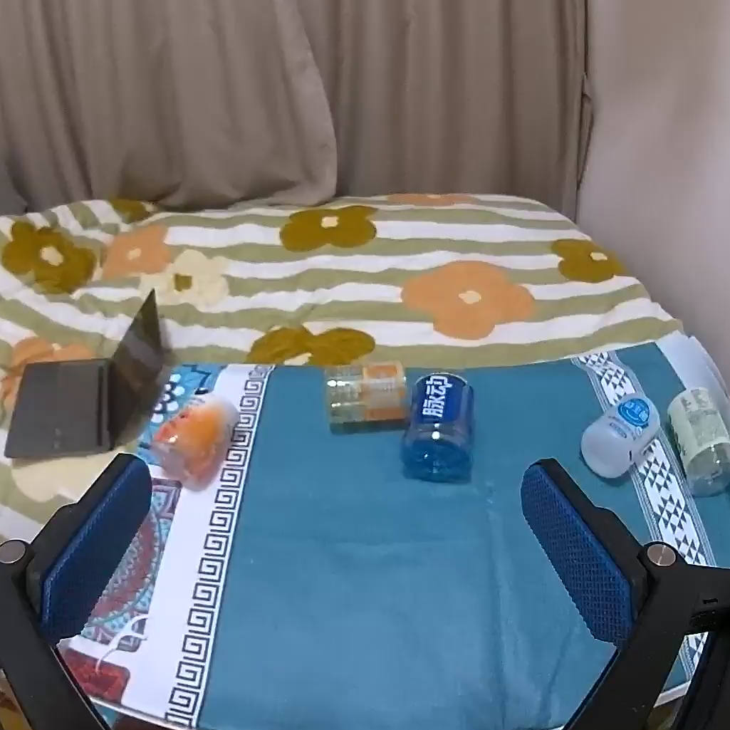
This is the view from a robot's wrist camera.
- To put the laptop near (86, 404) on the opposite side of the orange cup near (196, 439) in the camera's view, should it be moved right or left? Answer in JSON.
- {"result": "right"}
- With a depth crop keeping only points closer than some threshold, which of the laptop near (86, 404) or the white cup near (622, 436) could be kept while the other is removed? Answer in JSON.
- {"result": "the white cup"}
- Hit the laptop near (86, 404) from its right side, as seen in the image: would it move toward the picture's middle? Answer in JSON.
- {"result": "no"}
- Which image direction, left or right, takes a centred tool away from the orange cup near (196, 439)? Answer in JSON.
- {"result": "right"}
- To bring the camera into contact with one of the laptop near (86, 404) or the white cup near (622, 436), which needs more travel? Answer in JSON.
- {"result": "the laptop"}
